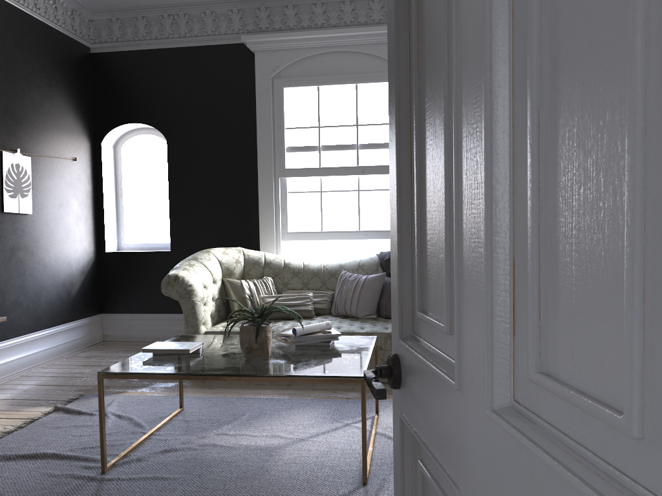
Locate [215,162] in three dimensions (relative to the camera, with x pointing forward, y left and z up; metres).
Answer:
(6.71, 1.35, 1.14)

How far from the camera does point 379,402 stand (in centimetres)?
429

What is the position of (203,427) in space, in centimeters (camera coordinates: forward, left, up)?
(381, 84, -112)

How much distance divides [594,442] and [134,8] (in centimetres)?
725

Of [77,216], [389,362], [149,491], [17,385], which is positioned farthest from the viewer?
[77,216]

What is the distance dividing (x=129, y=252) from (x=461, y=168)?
21.7 ft

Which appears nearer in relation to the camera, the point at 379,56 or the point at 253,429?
the point at 253,429

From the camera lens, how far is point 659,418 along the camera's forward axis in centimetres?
47

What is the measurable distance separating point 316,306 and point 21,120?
3.42m

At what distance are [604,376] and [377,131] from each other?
600 centimetres

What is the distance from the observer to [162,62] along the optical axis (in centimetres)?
673

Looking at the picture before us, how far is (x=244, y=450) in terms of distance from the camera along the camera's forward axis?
3406 millimetres

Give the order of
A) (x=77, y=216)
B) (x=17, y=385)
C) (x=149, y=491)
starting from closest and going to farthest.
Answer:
(x=149, y=491)
(x=17, y=385)
(x=77, y=216)

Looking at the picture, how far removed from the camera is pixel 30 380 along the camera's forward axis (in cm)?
517

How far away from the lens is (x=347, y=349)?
11.6 ft

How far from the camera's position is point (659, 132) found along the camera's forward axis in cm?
46

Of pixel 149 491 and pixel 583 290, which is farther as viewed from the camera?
pixel 149 491

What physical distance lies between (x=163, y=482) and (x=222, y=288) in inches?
112

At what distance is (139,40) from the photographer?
6735 mm

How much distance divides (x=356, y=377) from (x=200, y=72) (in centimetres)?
497

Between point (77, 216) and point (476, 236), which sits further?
point (77, 216)

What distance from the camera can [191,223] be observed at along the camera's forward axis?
679cm

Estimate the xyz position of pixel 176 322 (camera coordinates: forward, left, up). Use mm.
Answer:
(6862, 1854, -757)
